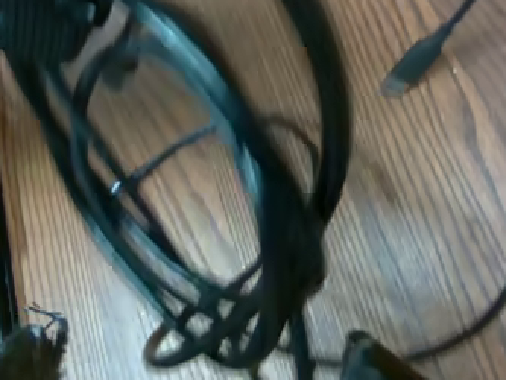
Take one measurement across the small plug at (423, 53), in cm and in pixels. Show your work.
Physical span ≈ 4.8 cm
Edge pixels: (388, 95), (446, 28)
Span in the image = √((446 − 388)² + (95 − 28)²) = 89 px
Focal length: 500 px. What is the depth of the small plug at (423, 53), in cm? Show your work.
Depth = focal length × physical span ÷ span in the image = 500 × 4.8 ÷ 89 = 27.0 cm
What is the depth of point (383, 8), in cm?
29.9
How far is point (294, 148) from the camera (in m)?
0.310
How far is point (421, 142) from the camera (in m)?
0.273
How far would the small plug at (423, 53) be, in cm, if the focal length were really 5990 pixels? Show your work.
Depth = focal length × physical span ÷ span in the image = 5990 × 4.8 ÷ 89 = 323.1 cm
